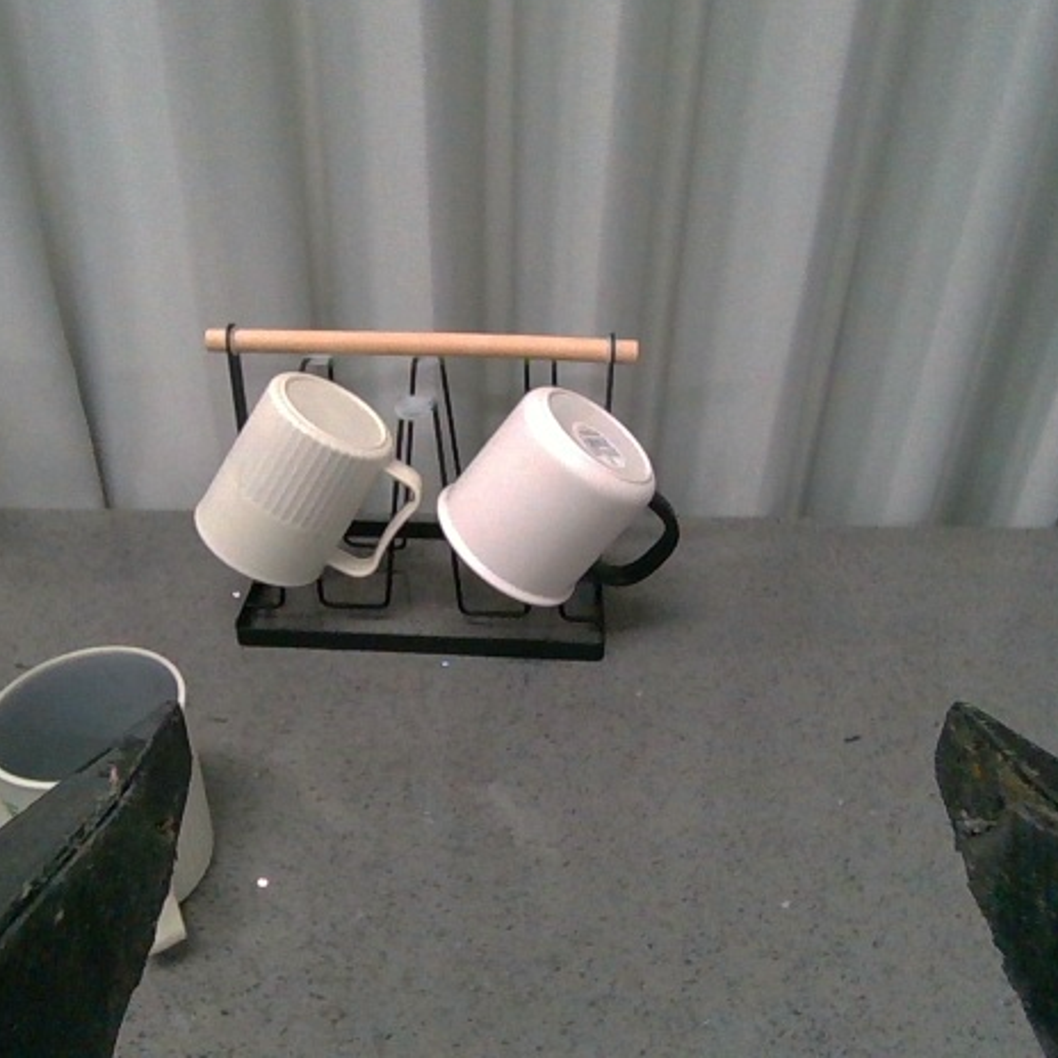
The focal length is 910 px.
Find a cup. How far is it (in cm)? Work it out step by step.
Position in the image: (299, 470)
Endpoints: (262, 580), (367, 405)
Size in pixels = sqrt((367 - 262)^2 + (580 - 405)^2) = 204 px
Actual size: about 11.4 cm
Distance = focal length * actual size / size in pixels = 910 * 11.4 / 204 = 50.9 cm
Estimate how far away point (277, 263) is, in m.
0.618
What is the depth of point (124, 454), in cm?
70.1
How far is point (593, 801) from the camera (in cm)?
45.6
